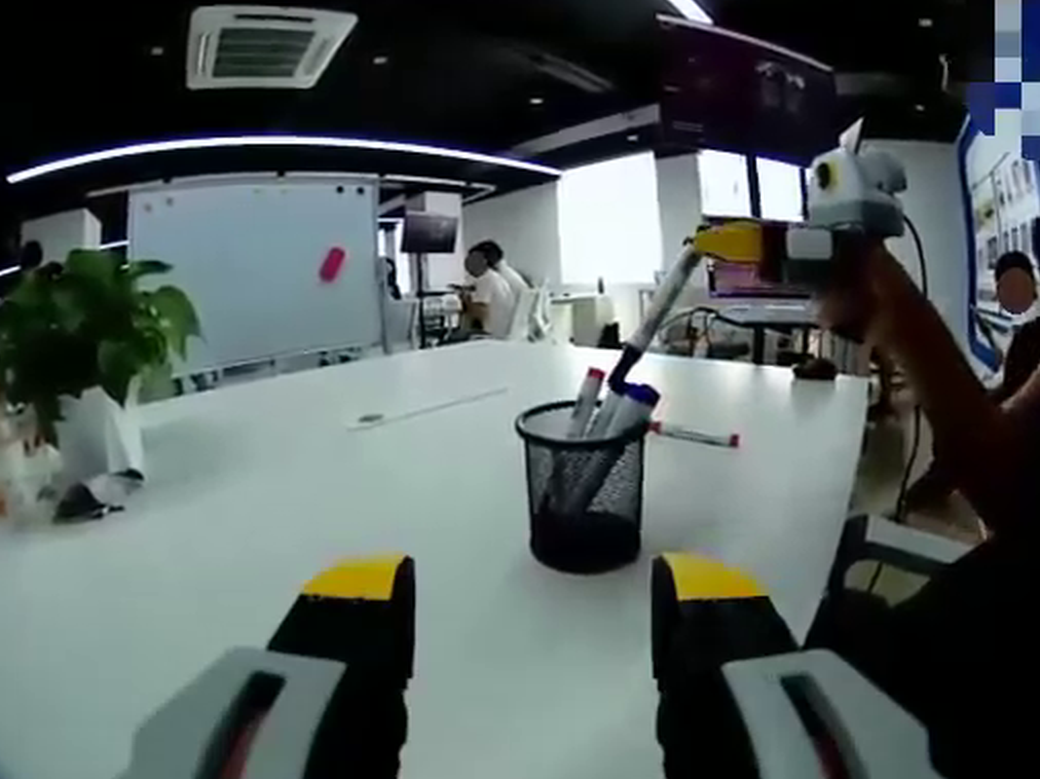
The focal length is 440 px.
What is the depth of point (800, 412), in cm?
54.0
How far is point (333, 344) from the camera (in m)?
1.393
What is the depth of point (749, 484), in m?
0.366
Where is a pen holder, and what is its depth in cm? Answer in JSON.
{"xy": [582, 479], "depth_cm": 25.7}
